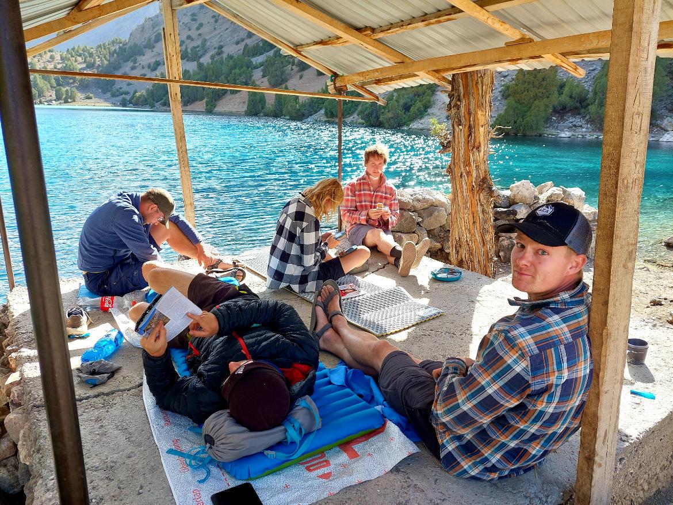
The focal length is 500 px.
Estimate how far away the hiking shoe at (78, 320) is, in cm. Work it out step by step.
Edges: (78, 307), (78, 337)
Actual span parallel to the image plane ≈ 20.9 cm
Span in the image = 337 - 307 = 30 px
Distance = focal length · actual span / span in the image = 500 · 20.9 / 30 = 348.3 cm
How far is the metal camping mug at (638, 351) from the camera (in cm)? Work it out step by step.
Edges: (637, 338), (637, 365)
Actual span parallel to the image plane ≈ 16.8 cm
Span in the image = 365 - 338 = 27 px
Distance = focal length · actual span / span in the image = 500 · 16.8 / 27 = 311.1 cm
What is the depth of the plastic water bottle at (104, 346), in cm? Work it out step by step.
Edges: (82, 363), (120, 331)
Actual span parallel to the image plane ≈ 31.6 cm
Span in the image = √((120 - 82)² + (363 - 331)²) = 50 px
Distance = focal length · actual span / span in the image = 500 · 31.6 / 50 = 316.0 cm
